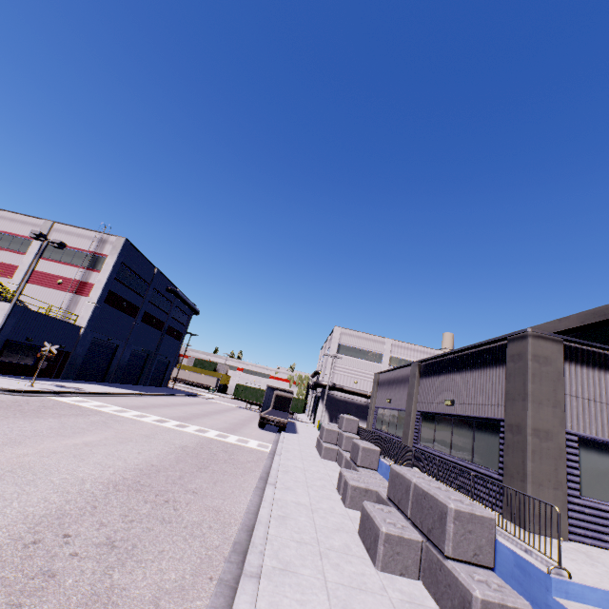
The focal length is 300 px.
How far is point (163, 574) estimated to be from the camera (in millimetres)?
5355

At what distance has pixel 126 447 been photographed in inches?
488

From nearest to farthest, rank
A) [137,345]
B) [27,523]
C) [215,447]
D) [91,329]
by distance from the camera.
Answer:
1. [27,523]
2. [215,447]
3. [91,329]
4. [137,345]

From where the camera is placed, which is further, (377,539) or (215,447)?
(215,447)

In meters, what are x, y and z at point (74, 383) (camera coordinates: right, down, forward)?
(-20.19, 6.98, 26.75)

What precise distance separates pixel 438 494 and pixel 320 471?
9620mm

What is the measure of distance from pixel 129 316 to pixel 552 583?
40.4m

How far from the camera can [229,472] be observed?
40.7ft

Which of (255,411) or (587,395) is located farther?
(255,411)

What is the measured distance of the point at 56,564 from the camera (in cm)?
497

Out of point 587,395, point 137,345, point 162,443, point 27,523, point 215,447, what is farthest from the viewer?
point 137,345

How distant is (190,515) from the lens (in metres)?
7.84

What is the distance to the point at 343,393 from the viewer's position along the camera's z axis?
1743 inches

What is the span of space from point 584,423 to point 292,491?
914 centimetres

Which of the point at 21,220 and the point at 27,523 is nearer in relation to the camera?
the point at 27,523

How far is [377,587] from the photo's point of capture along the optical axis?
605cm

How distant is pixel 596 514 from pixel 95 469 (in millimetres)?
13779

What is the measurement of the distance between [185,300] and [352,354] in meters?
27.4

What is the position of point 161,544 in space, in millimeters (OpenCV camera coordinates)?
(-2928, 4913, 6227)

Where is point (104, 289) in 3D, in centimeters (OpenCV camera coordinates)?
(-2020, -149, 3070)

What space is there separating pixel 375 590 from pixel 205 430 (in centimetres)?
1718

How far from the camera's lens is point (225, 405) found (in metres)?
46.8

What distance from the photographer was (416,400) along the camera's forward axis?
15750 mm
